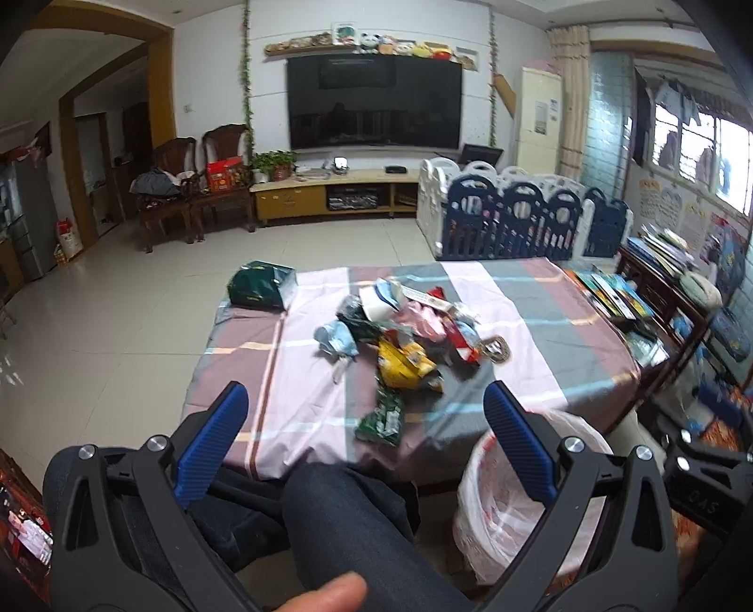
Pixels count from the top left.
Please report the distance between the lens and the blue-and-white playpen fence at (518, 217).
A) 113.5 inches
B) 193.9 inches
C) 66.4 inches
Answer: C
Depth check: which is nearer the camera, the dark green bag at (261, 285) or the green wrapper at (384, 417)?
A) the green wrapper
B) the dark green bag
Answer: A
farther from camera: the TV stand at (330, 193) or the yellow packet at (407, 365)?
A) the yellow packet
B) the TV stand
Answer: B
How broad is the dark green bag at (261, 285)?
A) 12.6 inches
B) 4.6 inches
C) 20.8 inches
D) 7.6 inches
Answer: B
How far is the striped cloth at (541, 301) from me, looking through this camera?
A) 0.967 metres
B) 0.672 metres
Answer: B
